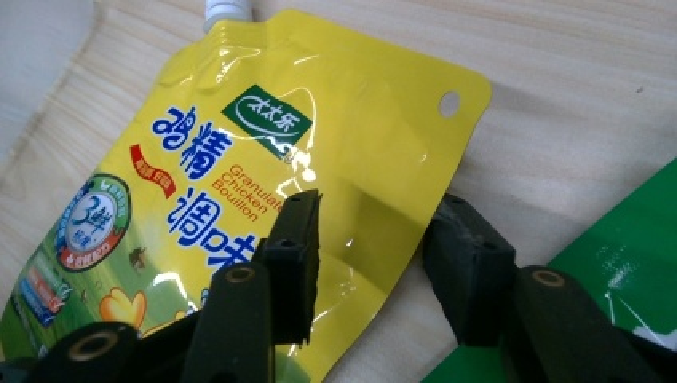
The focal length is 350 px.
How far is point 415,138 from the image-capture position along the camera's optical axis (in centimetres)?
9.3

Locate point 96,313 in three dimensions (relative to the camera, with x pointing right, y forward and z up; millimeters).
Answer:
(-91, 130, -46)

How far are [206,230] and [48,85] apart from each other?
0.17 metres

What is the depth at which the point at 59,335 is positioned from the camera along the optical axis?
0.14m

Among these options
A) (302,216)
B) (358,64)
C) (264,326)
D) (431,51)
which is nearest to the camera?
(264,326)

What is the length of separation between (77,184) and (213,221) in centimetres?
11.5

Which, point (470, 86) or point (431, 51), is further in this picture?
point (431, 51)

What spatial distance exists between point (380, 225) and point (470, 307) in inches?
1.23

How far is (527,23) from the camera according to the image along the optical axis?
0.396 feet

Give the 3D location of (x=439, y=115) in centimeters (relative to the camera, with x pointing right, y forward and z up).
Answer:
(2.7, 9.3, 2.0)

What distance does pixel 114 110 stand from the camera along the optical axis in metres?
0.19

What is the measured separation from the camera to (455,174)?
118 millimetres

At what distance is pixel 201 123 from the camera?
0.14m

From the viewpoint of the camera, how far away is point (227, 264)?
4.41 inches

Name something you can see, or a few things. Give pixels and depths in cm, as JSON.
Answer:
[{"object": "bare counter", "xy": [575, 88], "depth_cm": 11.1}, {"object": "green packet", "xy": [631, 270], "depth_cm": 8.8}]

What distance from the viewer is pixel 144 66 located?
188 millimetres

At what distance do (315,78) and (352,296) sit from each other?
0.07m

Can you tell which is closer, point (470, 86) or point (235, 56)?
point (470, 86)
